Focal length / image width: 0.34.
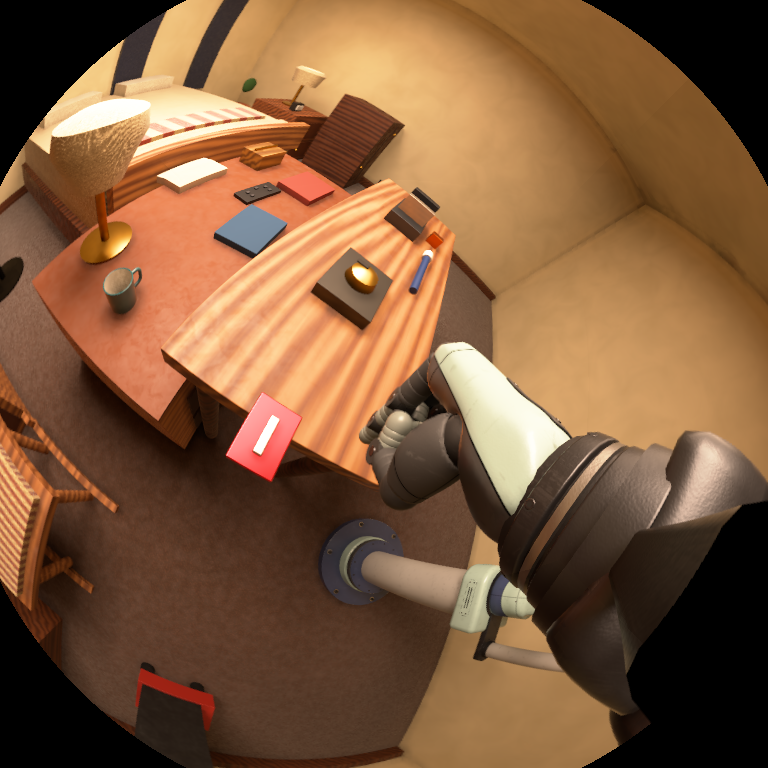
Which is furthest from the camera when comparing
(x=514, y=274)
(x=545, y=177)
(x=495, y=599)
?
(x=514, y=274)

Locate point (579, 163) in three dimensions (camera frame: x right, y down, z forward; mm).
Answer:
(2128, -2400, 1507)

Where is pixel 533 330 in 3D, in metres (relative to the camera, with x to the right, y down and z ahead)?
(1.544, -0.553, 2.349)

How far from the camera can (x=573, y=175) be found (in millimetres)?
1655

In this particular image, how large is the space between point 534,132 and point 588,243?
1.45m

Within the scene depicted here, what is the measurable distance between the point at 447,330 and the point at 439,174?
1.91 m

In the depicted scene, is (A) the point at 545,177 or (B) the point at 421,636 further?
(A) the point at 545,177

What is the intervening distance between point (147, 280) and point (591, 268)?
3.36m

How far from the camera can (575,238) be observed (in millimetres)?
2225

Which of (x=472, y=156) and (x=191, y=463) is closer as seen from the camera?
(x=191, y=463)

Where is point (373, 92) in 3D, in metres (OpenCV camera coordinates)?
(-0.115, -3.201, 1.550)

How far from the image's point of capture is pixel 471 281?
3.17 m

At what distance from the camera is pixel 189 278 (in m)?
0.57

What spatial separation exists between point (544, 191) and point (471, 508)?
341.2cm

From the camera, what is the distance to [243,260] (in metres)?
0.70

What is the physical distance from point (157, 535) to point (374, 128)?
10.730ft

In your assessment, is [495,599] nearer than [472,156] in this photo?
Yes

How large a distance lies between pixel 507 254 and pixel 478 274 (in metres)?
0.51

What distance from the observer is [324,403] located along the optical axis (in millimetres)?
441

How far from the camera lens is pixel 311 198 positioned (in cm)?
95.3

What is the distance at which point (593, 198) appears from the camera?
173.7 cm

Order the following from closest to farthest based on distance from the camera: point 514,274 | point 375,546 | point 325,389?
1. point 325,389
2. point 375,546
3. point 514,274

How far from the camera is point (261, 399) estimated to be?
0.932 feet
